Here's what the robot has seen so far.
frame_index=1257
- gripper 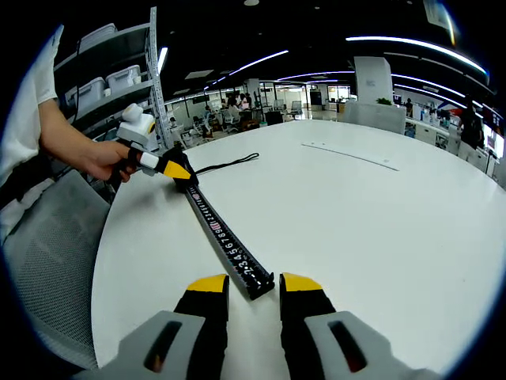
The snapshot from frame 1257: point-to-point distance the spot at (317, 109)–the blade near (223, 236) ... 649.9 cm
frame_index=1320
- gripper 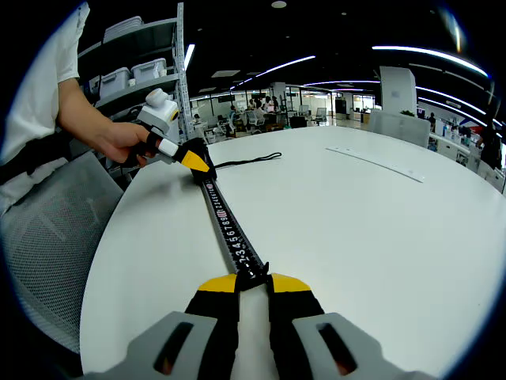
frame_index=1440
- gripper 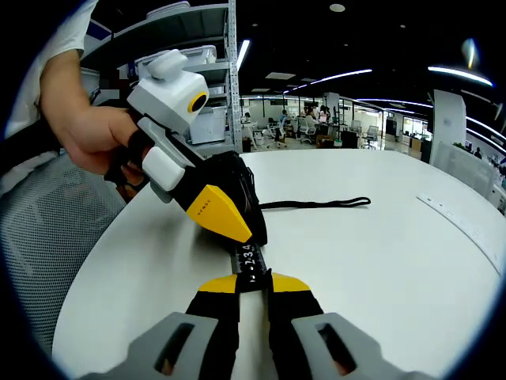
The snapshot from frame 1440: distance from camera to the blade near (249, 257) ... 13.2 cm
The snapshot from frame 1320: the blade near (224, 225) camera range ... 17.8 cm
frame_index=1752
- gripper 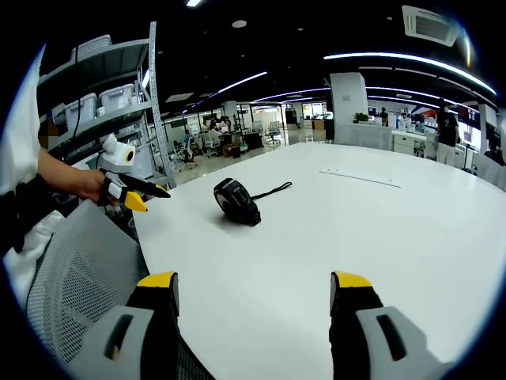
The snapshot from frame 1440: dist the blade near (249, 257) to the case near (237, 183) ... 6.3 cm
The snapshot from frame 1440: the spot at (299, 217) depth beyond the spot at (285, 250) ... 5.2 cm
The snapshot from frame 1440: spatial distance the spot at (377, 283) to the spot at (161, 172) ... 20.4 cm
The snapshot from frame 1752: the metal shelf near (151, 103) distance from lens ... 80.5 cm
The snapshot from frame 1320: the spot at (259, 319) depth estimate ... 9.7 cm
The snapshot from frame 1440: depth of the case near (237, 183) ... 14.3 cm
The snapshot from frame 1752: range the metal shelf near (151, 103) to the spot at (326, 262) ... 119.4 cm
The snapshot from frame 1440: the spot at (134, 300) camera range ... 9.7 cm
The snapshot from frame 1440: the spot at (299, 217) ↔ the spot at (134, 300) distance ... 21.0 cm
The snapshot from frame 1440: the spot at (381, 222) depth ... 18.0 cm
